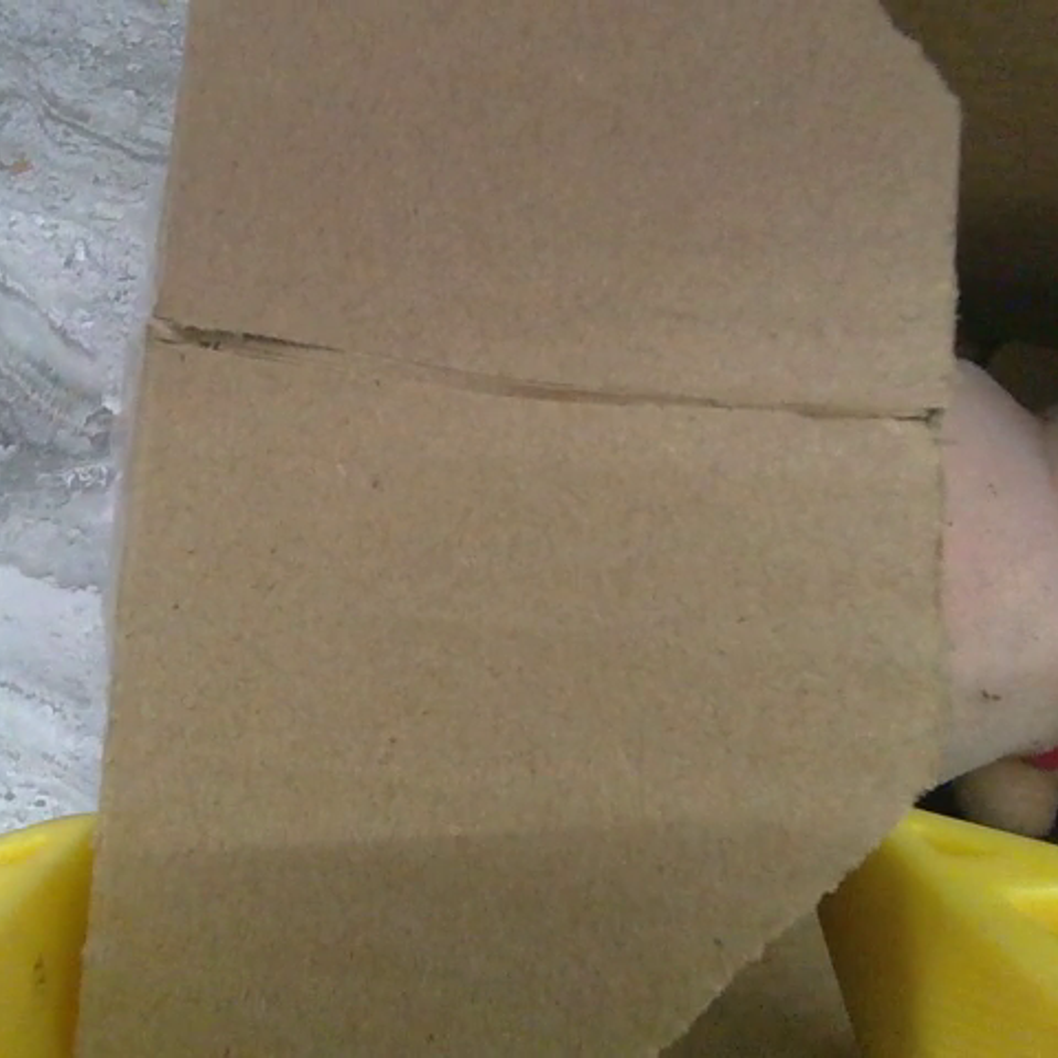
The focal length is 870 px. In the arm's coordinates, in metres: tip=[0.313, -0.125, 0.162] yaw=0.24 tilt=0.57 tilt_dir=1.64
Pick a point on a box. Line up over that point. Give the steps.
Box: at (530, 629)
Going straight down, the gripper lands at: (472, 855)
Gap right in the image: about 0.002 m
Gap up in the image: about 0.024 m
Image right, in the arm's axes = (cos(yaw), sin(yaw)) = (cos(0.24), sin(0.24)) = (0.971, 0.238)
Image up, in the arm's axes = (-sin(yaw), cos(yaw)) = (-0.238, 0.971)
Move = gap right * image right + gap up * image up = 0.002 * (0.971, 0.238) + 0.024 * (-0.238, 0.971) = (-0.004, 0.024) m
Goal = tip + move = (0.313, -0.125) + (-0.004, 0.024) = (0.309, -0.101) m
Length of the move = sqrt((-0.004)^2 + 0.024^2) = 0.024 m
Lined up before the move (within 0.02 m)? 0.024 >= 0.02, so no
